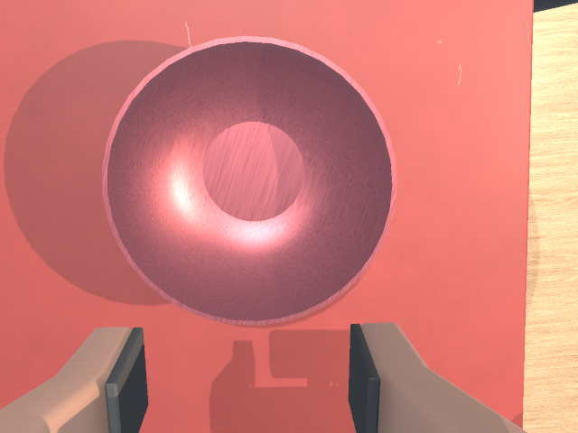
Depth to the bowl seen at (249, 180), please.
A. 16 in
B. 5 in
C. 9 in
D. 27 in
-> A. 16 in
Are the camera and the spot at (23, 359) separated by more than 8.1 in?
A. Yes
B. No
-> A. Yes
Give the 3D distance separating the spot at (93, 144) and the bowl seen at (249, 180).
A. 29 in
B. 4 in
C. 15 in
D. 8 in
-> B. 4 in
What's the camera depth reading for the spot at (44, 61)?
A. 65 in
B. 31 in
C. 7 in
D. 15 in
-> D. 15 in
